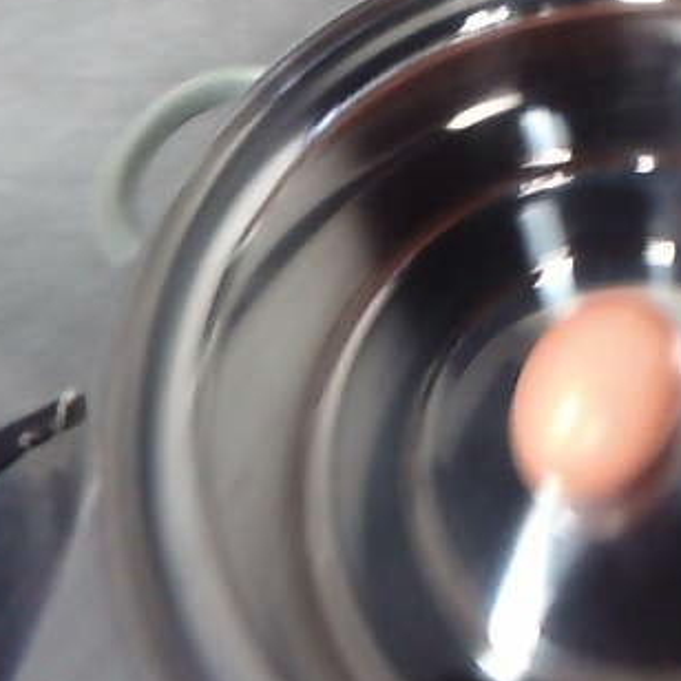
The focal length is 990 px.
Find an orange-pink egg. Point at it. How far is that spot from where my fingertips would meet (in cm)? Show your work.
Where the fingertips would meet: pixel (445, 421), depth ≈ 13.4 cm
Orange-pink egg: pixel (602, 392), depth ≈ 25.6 cm
Ahead = object depth - fingertip depth = 25.6 - 13.4 = 12.2 cm
Right of the fingertips ≈ 4.0 cm
Down from the fingertips ≈ 1.6 cm
Distance = sqrt(ahead^2 + right^2 + down^2) = sqrt(12.2^2 + 4.0^2 + 1.6^2) = 12.9 cm
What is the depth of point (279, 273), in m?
0.256
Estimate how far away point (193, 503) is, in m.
0.223
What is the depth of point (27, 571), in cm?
11.0
